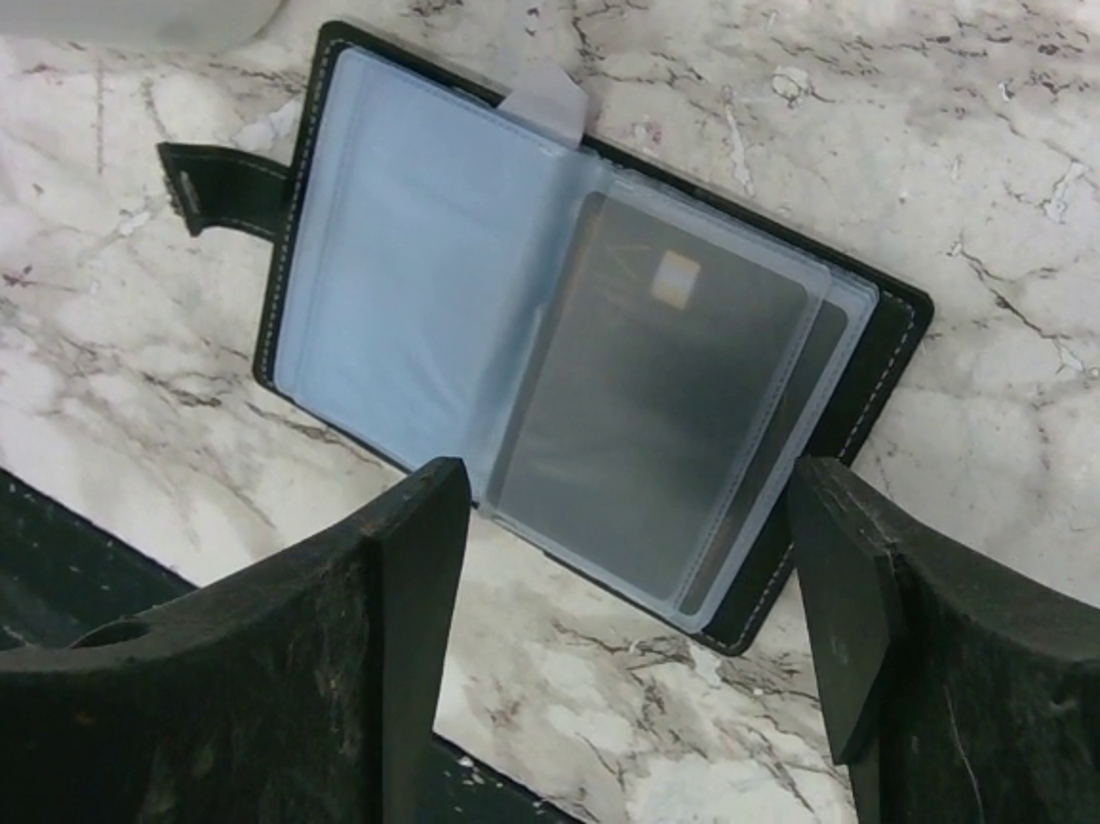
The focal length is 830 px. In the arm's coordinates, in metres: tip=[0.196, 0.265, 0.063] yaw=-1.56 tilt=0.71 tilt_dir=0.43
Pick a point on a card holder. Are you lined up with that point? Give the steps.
Card holder: pixel (547, 318)
Going straight down, the gripper lands at: (696, 413)
Error right in the picture ≈ -0.036 m
Error up in the picture ≈ 0.019 m
Picture right, in the arm's axes = (cos(yaw), sin(yaw)) = (cos(-1.56), sin(-1.56)) = (0.011, -1.000)
Picture up, in the arm's axes = (-sin(yaw), cos(yaw)) = (1.000, 0.011)
Move = error right * picture right + error up * picture up = -0.036 * (0.011, -1.000) + 0.019 * (1.000, 0.011) = (0.019, 0.036) m
Goal = tip + move = (0.196, 0.265) + (0.019, 0.036) = (0.215, 0.301) m
Distance to move = sqrt(0.019^2 + 0.036^2) = 0.041 m
Lined up (within 0.02 m)? 0.041 >= 0.02, so no
